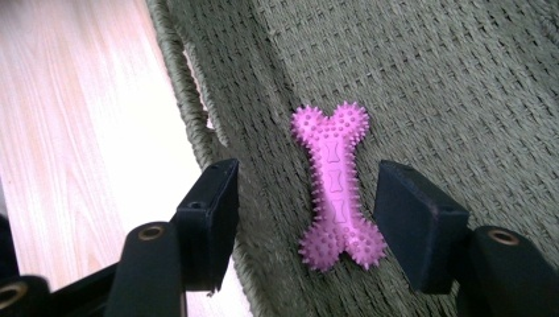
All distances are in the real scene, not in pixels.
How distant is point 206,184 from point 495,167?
217 millimetres

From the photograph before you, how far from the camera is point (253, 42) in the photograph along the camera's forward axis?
0.258m

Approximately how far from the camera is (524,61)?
219 mm

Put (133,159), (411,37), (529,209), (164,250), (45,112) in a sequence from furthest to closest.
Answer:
(45,112) → (133,159) → (411,37) → (529,209) → (164,250)

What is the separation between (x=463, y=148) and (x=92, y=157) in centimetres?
31.8

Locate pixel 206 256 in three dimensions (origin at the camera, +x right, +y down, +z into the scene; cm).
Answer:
(-1.8, 2.4, 7.1)

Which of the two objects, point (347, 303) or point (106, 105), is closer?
point (347, 303)

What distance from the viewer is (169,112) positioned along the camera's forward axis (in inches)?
10.39

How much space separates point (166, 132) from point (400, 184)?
225 mm

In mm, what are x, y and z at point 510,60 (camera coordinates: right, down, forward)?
(180, -76, 221)

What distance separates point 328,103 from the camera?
0.236 m

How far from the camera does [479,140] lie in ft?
0.696

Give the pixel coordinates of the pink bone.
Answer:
(334, 186)

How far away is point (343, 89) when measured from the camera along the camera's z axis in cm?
23.6

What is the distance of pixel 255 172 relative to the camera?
0.232m

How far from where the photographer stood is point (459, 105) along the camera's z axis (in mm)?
220

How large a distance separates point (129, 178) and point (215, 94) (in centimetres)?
12.5

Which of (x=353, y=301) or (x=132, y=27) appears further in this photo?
(x=132, y=27)
